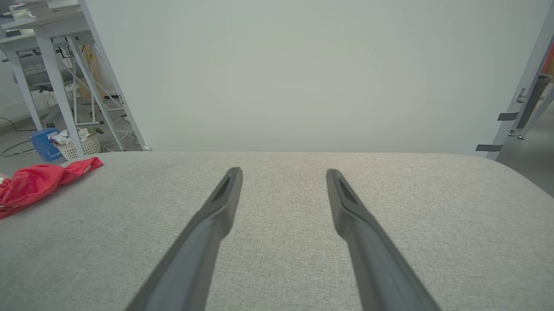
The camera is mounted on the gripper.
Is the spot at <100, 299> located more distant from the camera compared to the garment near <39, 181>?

No

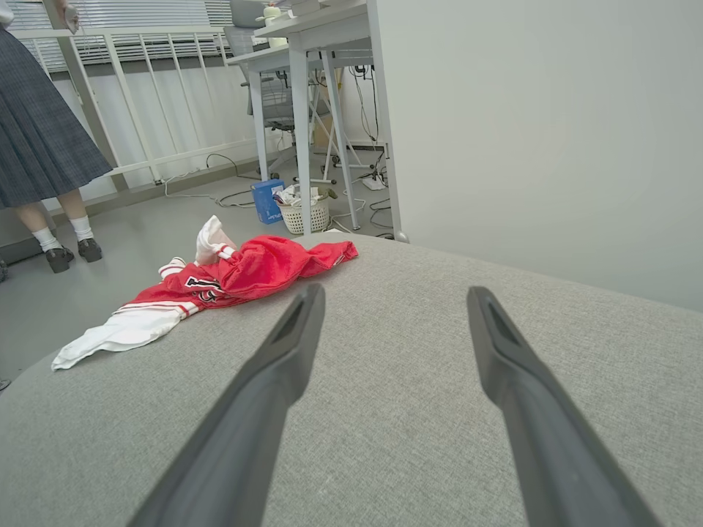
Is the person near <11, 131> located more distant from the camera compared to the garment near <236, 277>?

Yes

